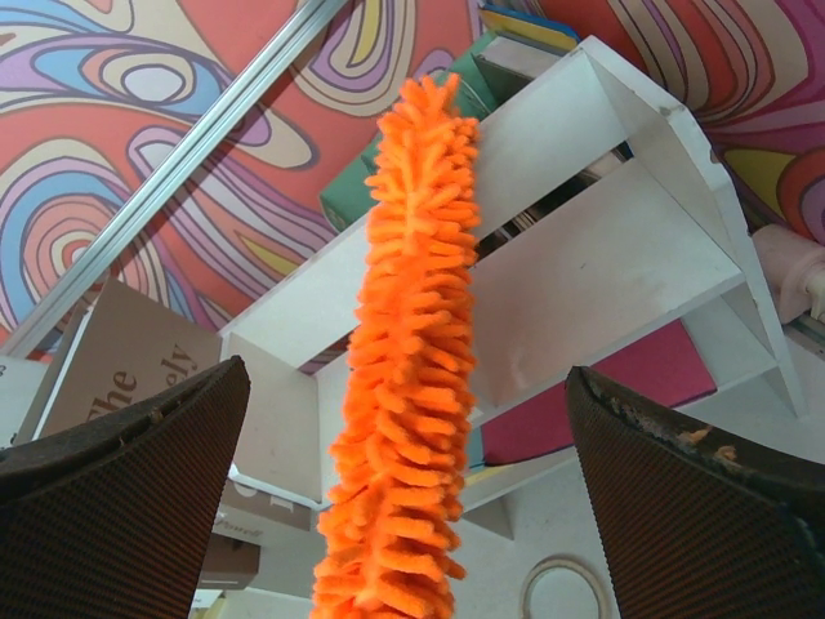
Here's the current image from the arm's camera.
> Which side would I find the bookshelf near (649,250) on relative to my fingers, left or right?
Right
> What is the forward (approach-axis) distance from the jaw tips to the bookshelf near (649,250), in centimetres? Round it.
19cm
